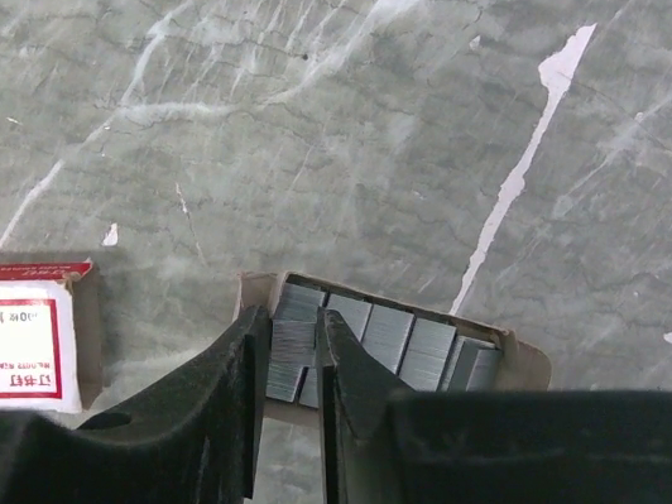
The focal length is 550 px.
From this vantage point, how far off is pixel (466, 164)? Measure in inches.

It's roughly 6.3 in from the lens.

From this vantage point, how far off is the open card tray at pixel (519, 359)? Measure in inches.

It's roughly 6.5 in from the lens.

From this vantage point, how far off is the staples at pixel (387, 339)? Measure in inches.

It's roughly 6.3 in from the lens.

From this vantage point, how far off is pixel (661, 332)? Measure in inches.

It's roughly 6.9 in from the lens.

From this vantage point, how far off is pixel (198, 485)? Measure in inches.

It's roughly 2.6 in from the lens.

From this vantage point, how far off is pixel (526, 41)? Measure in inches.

It's roughly 6.1 in from the lens.

